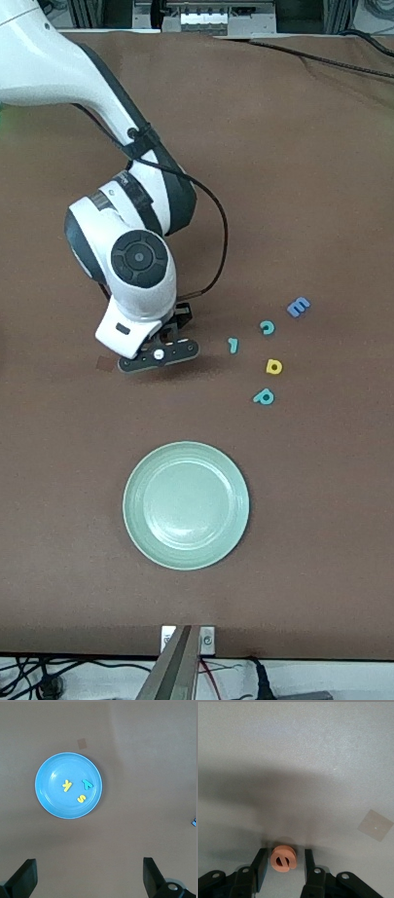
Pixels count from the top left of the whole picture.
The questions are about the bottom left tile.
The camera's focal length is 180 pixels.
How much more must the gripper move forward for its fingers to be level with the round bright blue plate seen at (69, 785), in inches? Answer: About 15.4 in
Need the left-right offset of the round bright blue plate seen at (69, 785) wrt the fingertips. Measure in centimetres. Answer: 9.0 cm left
